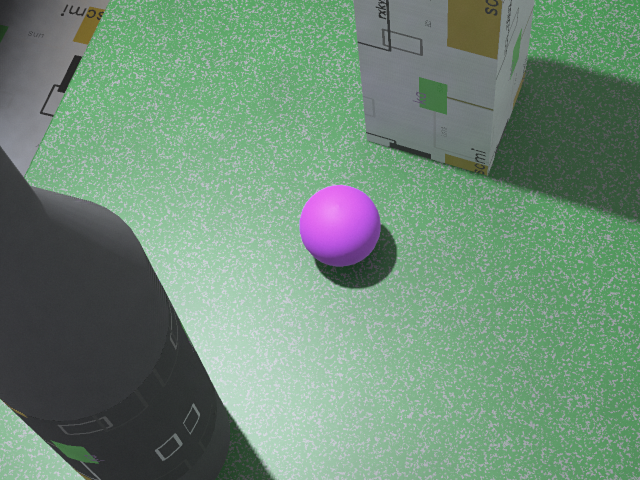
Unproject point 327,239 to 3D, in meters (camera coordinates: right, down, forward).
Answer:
(0.004, 0.000, 0.576)

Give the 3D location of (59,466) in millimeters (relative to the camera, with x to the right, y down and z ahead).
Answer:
(-132, 114, 572)

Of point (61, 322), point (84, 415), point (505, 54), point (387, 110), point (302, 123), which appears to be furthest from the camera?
point (302, 123)

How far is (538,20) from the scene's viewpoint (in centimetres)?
66.9

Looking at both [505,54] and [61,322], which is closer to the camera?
[61,322]

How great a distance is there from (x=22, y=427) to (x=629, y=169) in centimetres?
35.1

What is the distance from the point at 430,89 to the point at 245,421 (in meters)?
0.192

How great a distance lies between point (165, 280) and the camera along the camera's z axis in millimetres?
614

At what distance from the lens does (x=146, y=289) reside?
0.404 meters

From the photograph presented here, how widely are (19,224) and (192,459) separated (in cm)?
20.5

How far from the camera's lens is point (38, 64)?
1706mm

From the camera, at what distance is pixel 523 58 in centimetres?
61.8

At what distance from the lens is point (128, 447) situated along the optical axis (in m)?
0.464

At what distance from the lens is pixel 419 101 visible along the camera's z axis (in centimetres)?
58.5

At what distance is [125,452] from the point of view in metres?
0.467

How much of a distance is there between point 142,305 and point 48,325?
3.8 centimetres

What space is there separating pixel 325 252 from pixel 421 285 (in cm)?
5.7

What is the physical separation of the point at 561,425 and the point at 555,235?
10.5 centimetres

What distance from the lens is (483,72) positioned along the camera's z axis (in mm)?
541

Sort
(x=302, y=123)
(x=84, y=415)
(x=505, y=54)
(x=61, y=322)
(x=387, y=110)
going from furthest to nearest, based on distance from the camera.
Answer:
1. (x=302, y=123)
2. (x=387, y=110)
3. (x=505, y=54)
4. (x=84, y=415)
5. (x=61, y=322)

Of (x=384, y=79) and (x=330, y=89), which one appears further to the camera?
(x=330, y=89)

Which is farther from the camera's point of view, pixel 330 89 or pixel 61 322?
pixel 330 89

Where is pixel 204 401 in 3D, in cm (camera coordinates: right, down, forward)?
(-5.2, 7.2, 50.7)
